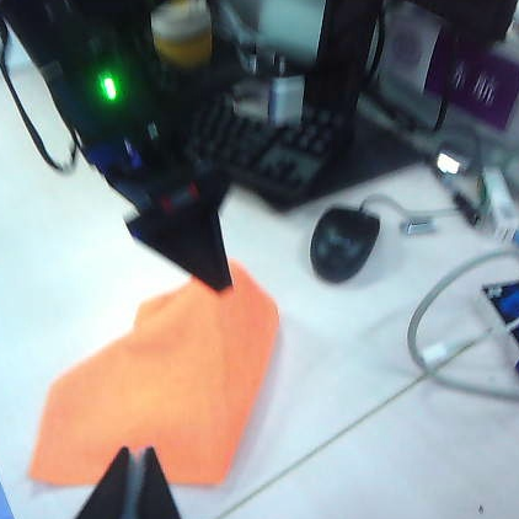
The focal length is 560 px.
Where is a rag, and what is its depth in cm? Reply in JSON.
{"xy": [170, 388], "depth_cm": 49.1}
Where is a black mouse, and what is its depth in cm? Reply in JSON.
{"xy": [343, 242], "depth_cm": 56.0}
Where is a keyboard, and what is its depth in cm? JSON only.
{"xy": [279, 146], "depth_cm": 65.8}
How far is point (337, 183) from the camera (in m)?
0.663
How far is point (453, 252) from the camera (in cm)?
58.5
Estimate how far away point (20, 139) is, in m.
0.787
